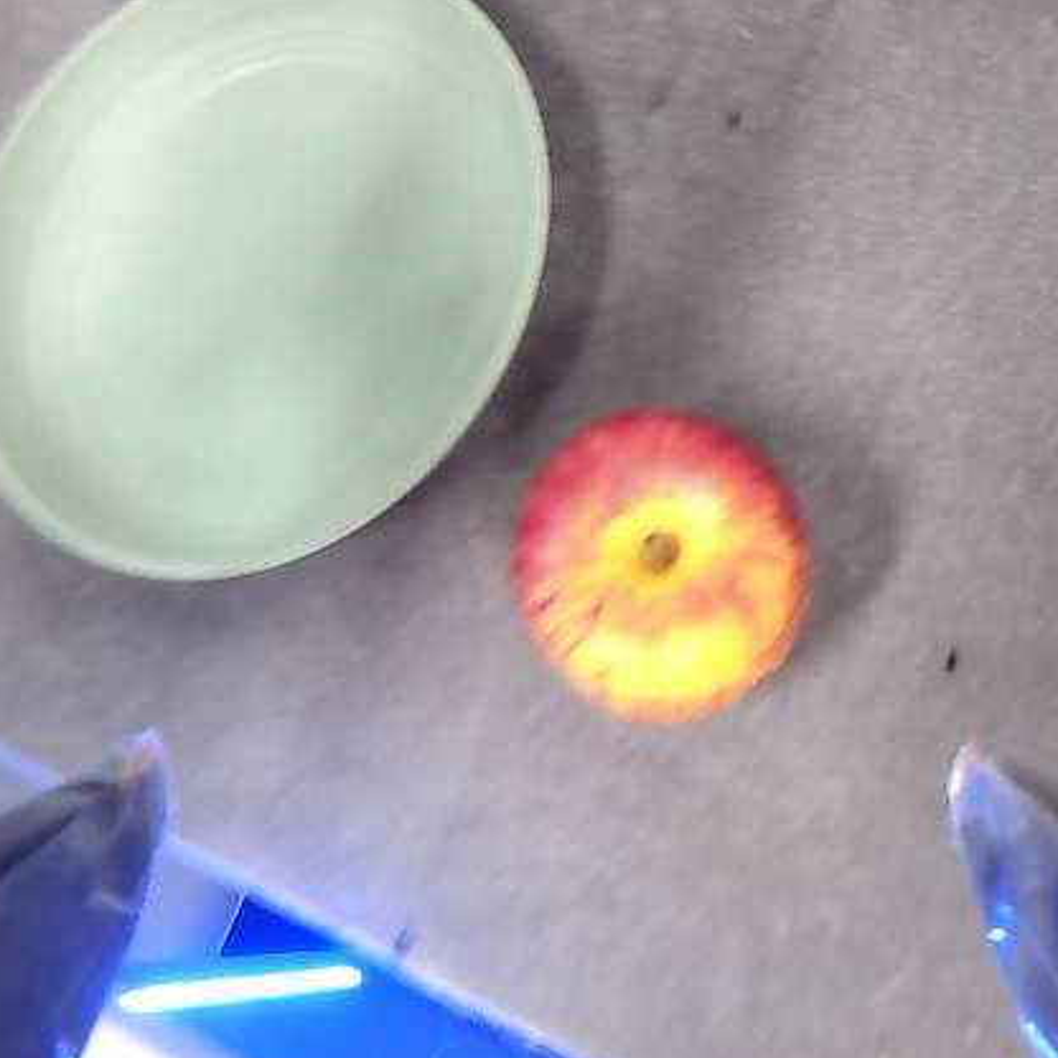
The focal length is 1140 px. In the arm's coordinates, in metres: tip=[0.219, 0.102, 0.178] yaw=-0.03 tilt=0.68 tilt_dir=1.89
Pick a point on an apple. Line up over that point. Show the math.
Apple: pixel (665, 565)
Going straight down, the gripper lands at: (740, 825)
Offset right in the picture ≈ -0.008 m
Offset up in the picture ≈ 0.054 m
Picture right, in the arm's axes = (cos(yaw), sin(yaw)) = (cos(-0.03), sin(-0.03)) = (1.000, -0.030)
Picture up, in the arm's axes = (-sin(yaw), cos(yaw)) = (0.030, 1.000)
Move = offset right × picture right + offset up × picture up = -0.008 × (1.000, -0.030) + 0.054 × (0.030, 1.000) = (-0.006, 0.054) m
Goal = tip + move = (0.219, 0.102) + (-0.006, 0.054) = (0.213, 0.156) m
Length of the move = √((-0.006)² + 0.054²) = 0.054 m
Lined up before moving (within 0.02 m)? 0.054 ≥ 0.02, so no
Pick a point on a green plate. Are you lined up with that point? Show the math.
Green plate: pixel (253, 255)
Going straight down, the gripper lands at: (740, 825)
Offset right in the picture ≈ -0.152 m
Offset up in the picture ≈ 0.179 m
Picture right, in the arm's axes = (cos(yaw), sin(yaw)) = (cos(-0.03), sin(-0.03)) = (1.000, -0.030)
Picture up, in the arm's axes = (-sin(yaw), cos(yaw)) = (0.030, 1.000)
Move = offset right × picture right + offset up × picture up = -0.152 × (1.000, -0.030) + 0.179 × (0.030, 1.000) = (-0.147, 0.184) m
Goal = tip + move = (0.219, 0.102) + (-0.147, 0.184) = (0.072, 0.286) m
Length of the move = √((-0.147)² + 0.184²) = 0.236 m
Lined up (within 0.02 m)? 0.236 ≥ 0.02, so no
